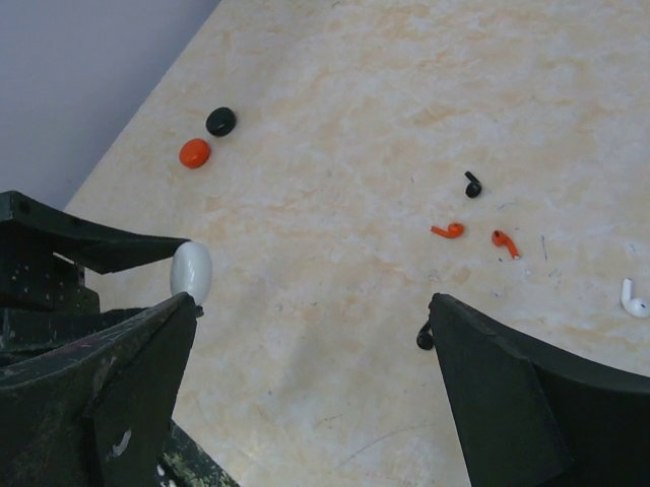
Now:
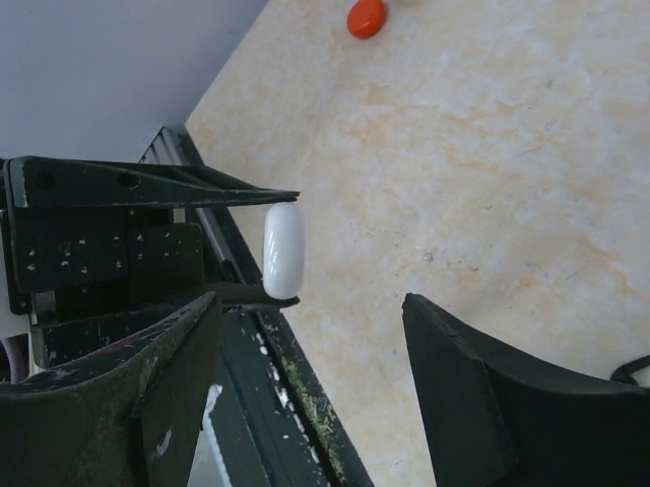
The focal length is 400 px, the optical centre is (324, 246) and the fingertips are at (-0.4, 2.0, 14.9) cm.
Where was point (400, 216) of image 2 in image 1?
[250, 285]
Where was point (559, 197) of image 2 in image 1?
[354, 238]
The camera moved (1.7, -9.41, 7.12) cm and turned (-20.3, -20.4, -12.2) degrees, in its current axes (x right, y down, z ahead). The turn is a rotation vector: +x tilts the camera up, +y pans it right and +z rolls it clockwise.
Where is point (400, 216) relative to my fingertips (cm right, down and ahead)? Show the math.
Match in image 1: (250, 285)
Lens distortion: small
Without the rotation = (250, 285) rotated by (20.3, 20.4, 12.2) degrees = (403, 139)
Disparity in y = 139 - 216 = -77 px
Pixels from centre = 139 - 246 = -107 px
Depth = (focal length · move down - pixels from centre · move ahead) / disparity = (400 · (-9.41) - (-107) · 7.12) / (-77) = (-3764 - (-761.84)) / (-77) = -3002.16 / (-77) = 39.0 cm
Right of the camera = (x - centre x) · depth / focal length = (400 - 324) · 39.0 / 400 = 7.4 cm
Down from the camera = (y - centre y) · depth / focal length = (216 - 246) · 39.0 / 400 = -2.9 cm
Offset = (right, down, depth) - fingertips = (7.4, -2.9, 39.0) - (-0.4, 2.0, 14.9) = (7.8, -4.9, 24.1) cm
Between the fingers? no
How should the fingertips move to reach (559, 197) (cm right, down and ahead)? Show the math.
Match in image 1: (354, 238)
Lens distortion: small
Without the rotation = (354, 238) rotated by (20.3, 20.4, 12.2) degrees = (535, 105)
Disparity in y = 105 - 197 = -92 px
Pixels from centre = 105 - 246 = -141 px
Depth = (focal length · move down - pixels from centre · move ahead) / disparity = (400 · (-9.41) - (-141) · 7.12) / (-92) = (-3764 - (-1003.92)) / (-92) = -2760.08 / (-92) = 30.0 cm
Right of the camera ≈ 17.8 cm
Down from the camera ≈ -3.8 cm
Offset = (right, down, depth) - fingertips = (17.8, -3.8, 30.0) - (-0.4, 2.0, 14.9) = (18.2, -5.8, 15.1) cm
Between the fingers? no
